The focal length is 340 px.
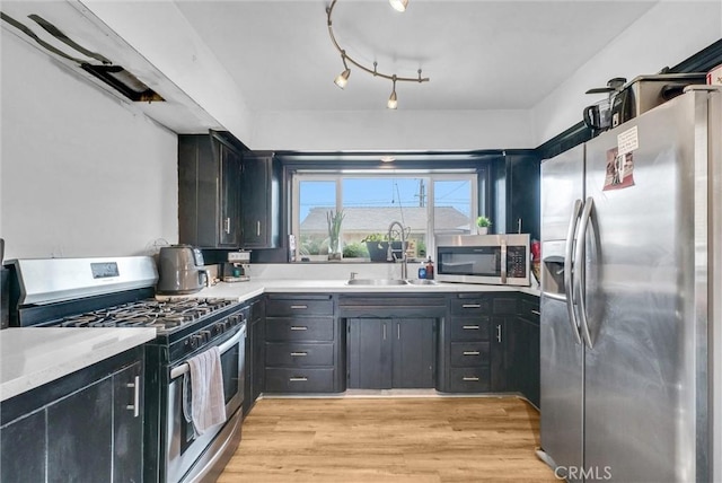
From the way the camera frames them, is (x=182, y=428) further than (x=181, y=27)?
No

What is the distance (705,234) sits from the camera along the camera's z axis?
1.04m

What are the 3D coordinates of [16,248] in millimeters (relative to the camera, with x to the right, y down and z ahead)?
(-1401, 30, 1394)

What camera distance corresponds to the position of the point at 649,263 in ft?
3.96

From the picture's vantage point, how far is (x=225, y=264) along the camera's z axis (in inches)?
129

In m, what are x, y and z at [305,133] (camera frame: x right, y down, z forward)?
(-0.53, -1.02, 3.25)

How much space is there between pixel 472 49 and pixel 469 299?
6.11 ft

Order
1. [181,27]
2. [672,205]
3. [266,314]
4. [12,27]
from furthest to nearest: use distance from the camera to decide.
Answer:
1. [266,314]
2. [181,27]
3. [12,27]
4. [672,205]

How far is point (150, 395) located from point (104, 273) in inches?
31.5

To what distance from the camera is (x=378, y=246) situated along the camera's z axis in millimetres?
3543

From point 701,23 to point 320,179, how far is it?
9.48 ft

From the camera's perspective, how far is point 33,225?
1.47 metres

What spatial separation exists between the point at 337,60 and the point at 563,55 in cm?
153

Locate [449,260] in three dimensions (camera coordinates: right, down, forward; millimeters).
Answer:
(812, 171, 3145)

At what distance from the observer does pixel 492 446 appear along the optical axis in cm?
215

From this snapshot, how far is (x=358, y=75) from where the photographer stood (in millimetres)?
2531

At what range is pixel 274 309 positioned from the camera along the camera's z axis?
2824 millimetres

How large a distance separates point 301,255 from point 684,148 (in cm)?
307

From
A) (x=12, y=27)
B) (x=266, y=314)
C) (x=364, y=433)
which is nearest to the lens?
(x=12, y=27)

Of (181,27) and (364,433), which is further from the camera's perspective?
(364,433)

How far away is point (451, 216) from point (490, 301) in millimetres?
1115

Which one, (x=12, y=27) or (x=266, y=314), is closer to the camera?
(x=12, y=27)

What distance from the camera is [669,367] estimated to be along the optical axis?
1.13 m
